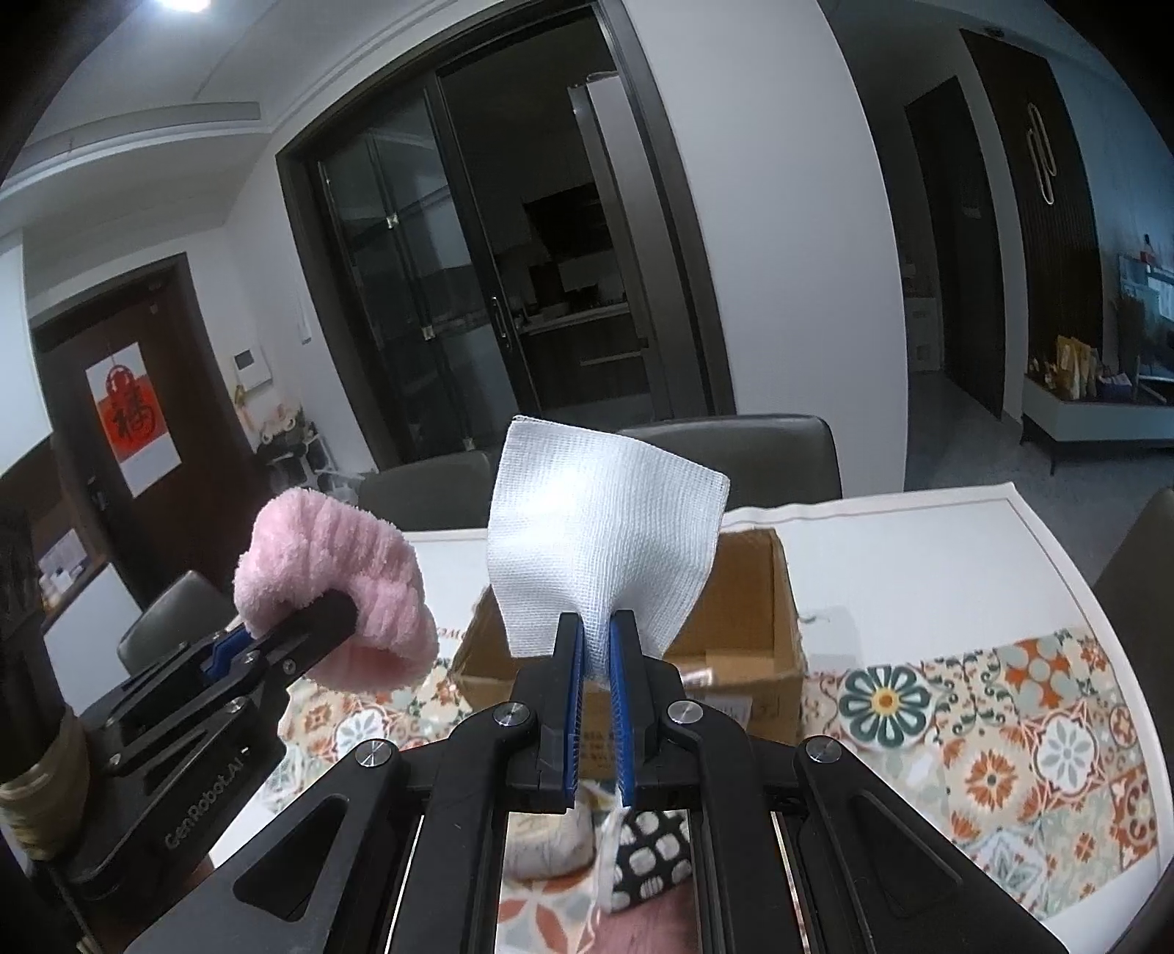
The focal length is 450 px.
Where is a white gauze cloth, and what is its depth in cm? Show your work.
Position in the image: (601, 525)
Opposite edges: (488, 531), (705, 580)
Apparent size = √((705 - 488)² + (580 - 531)²) = 222 px
Actual size ≈ 6.7 cm
Distance from the camera = focal length · actual size / apparent size = 450 · 6.7 / 222 = 13.6 cm
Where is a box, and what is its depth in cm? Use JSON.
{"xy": [735, 650], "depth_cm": 40.6}
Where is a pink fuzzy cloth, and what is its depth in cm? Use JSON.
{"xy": [312, 544], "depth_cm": 13.5}
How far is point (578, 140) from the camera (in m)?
2.543
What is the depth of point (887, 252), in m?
0.949
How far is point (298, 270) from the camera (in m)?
1.473
